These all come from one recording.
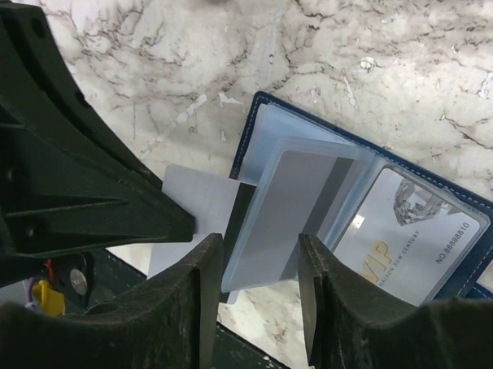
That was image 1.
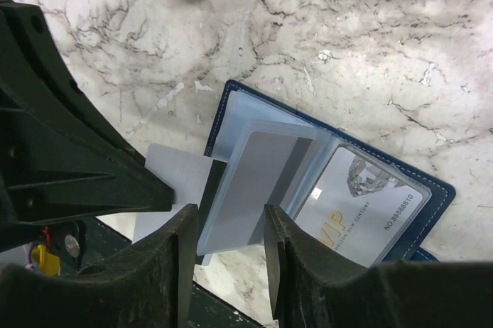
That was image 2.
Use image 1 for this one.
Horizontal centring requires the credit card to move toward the left.
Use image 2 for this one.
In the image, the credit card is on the right.
